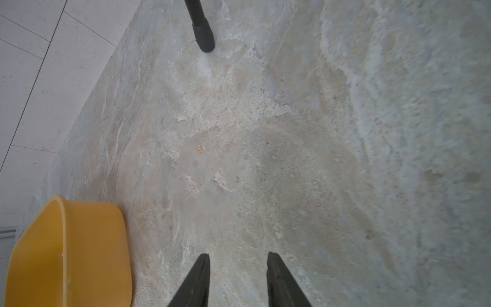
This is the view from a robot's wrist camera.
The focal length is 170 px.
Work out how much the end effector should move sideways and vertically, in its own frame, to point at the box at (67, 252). 0.163 metres left / 0.056 metres down.
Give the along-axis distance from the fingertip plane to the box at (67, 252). 0.047 metres.
